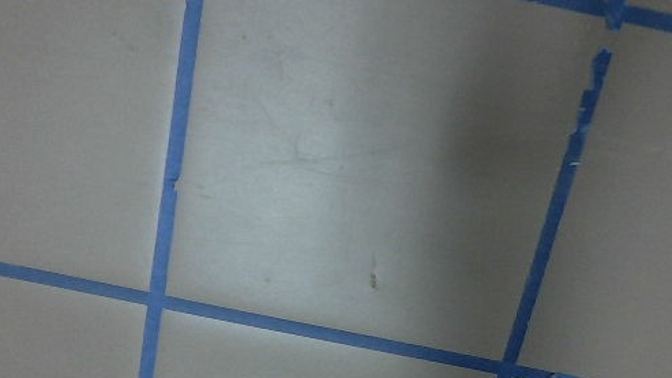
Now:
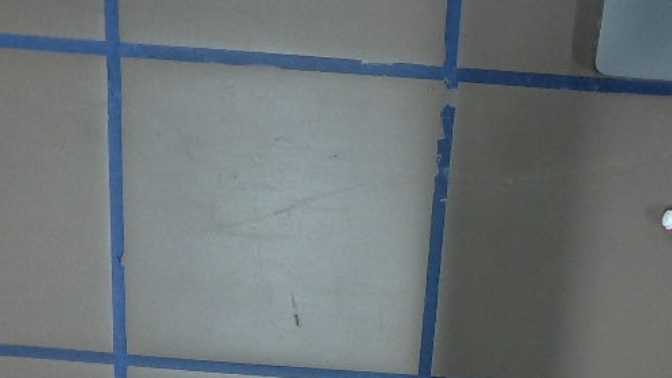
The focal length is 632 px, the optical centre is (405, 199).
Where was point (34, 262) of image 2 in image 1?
[67, 172]
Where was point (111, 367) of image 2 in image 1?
[143, 308]
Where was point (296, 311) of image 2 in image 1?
[374, 271]
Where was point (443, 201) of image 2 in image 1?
[574, 165]
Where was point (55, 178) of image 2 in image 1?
[107, 72]
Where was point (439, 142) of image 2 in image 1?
[585, 93]
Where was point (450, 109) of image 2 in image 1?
[606, 55]
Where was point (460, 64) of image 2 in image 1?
[628, 1]
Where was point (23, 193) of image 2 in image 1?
[65, 85]
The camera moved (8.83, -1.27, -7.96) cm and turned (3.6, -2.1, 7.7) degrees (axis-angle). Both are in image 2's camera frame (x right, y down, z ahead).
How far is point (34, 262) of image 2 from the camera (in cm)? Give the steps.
Match in image 1: (67, 172)
Lens distortion: small
Corrected for the turn = (67, 172) rotated by (-3.6, 2.1, -7.7) degrees = (98, 255)
Parallax in x = 98 − 34 = 64 px
Pixels from centre = 98 − 405 = -307 px
Depth = (focal length × move right − pixels from centre × move ahead) / parallax = (632 × 8.83 − (-307) × (-7.96)) / 64 = (5580.56 − 2443.72) / 64 = 3136.84 / 64 = 49.0 cm
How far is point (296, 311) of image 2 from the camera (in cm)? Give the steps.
Match in image 1: (374, 271)
Lens distortion: small
Corrected for the turn = (374, 271) rotated by (-3.6, 2.1, -7.7) degrees = (410, 313)
Parallax in x = 410 − 296 = 114 px
Pixels from centre = 410 − 405 = 5 px
Depth = (focal length × move right − pixels from centre × move ahead) / parallax = (632 × 8.83 − 5 × (-7.96)) / 114 = (5580.56 − (-39.8)) / 114 = 5620.36 / 114 = 49.3 cm
